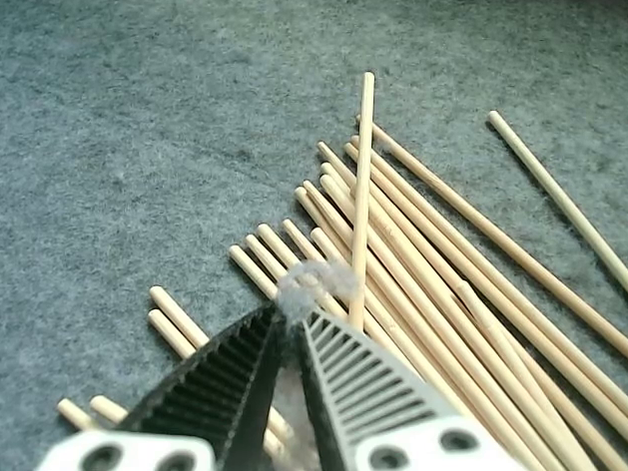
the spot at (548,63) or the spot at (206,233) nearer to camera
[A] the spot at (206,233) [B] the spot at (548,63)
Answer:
[A] the spot at (206,233)
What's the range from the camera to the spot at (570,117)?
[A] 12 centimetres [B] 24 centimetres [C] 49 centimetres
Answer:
[B] 24 centimetres
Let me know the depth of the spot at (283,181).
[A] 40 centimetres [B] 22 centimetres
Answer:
[B] 22 centimetres
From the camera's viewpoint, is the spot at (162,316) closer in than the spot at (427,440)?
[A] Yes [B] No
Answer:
[B] No
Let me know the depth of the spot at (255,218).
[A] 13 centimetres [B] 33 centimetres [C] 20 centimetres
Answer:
[C] 20 centimetres
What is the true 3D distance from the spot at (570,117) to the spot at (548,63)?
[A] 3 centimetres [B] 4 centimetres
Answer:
[B] 4 centimetres
